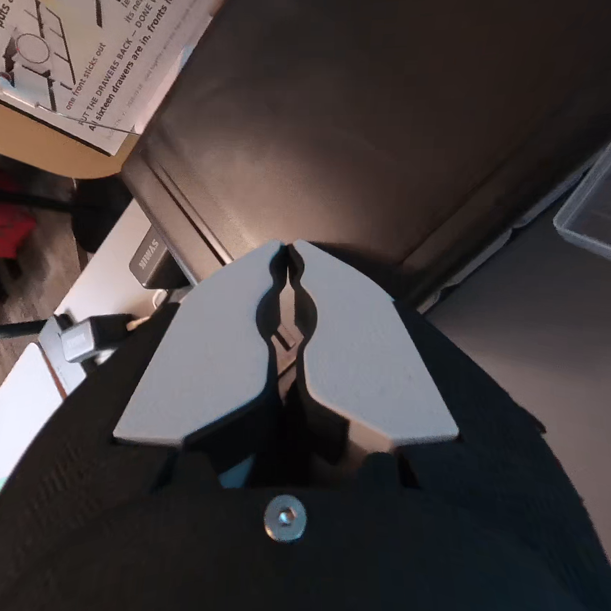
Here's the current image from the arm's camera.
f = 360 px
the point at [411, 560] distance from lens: 49 millimetres
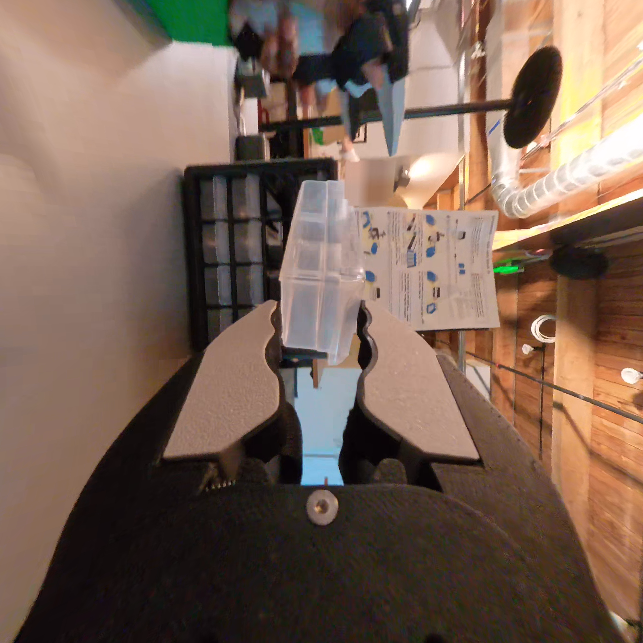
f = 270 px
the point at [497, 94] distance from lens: 2949 millimetres
